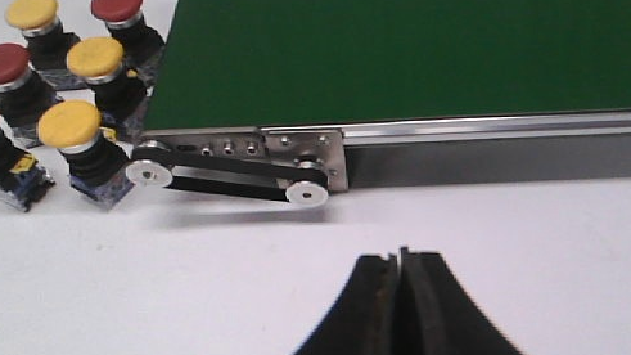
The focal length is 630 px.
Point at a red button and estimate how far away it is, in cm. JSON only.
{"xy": [116, 4], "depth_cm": 47.6}
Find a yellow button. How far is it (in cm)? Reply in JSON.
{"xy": [70, 124], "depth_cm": 40.2}
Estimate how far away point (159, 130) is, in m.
0.40
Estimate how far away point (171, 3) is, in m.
0.59
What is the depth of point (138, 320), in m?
0.40
